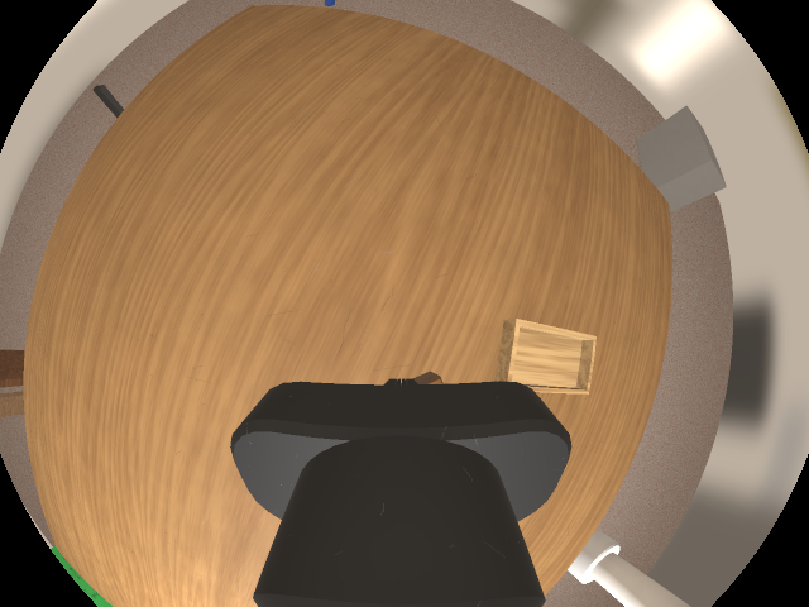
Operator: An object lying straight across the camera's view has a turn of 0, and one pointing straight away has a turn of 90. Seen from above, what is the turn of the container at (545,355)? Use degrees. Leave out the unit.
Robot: 10
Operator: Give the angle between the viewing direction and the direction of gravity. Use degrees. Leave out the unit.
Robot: 12
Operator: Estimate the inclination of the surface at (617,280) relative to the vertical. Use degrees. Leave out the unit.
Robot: 90
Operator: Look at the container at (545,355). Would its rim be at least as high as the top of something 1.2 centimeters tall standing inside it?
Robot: yes
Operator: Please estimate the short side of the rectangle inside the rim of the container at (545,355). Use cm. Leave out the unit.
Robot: 4.9
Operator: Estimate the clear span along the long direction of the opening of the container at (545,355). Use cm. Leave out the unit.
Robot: 9.5
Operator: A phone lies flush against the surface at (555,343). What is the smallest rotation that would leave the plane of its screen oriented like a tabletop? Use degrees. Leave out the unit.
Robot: 1
